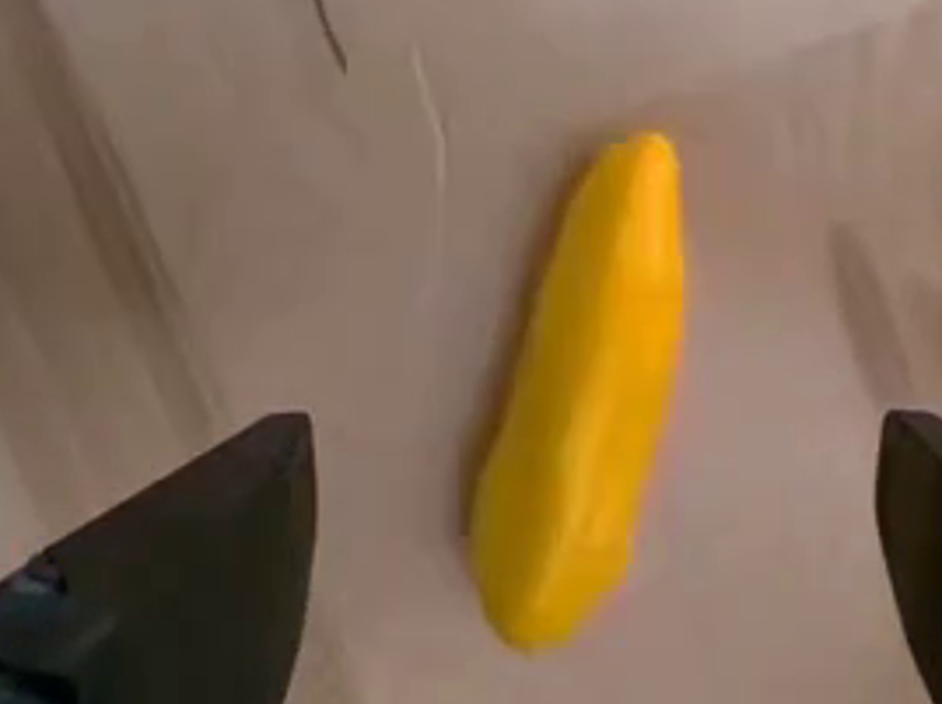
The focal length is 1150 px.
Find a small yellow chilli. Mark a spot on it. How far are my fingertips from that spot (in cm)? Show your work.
Where the fingertips would meet: at (624, 462), depth ≈ 10.9 cm
Small yellow chilli: at (590, 397), depth ≈ 13.4 cm
Forward = object depth − fingertip depth = 13.4 − 10.9 = 2.5 cm
Right of the fingertips ≈ -0.2 cm
Down from the fingertips ≈ -0.3 cm
Distance = √(forward² + right² + down²) = √(2.5² + (-0.2)² + (-0.3)²) = 2.5 cm
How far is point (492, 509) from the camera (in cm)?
14.3
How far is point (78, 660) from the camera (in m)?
0.061
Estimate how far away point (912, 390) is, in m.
0.153
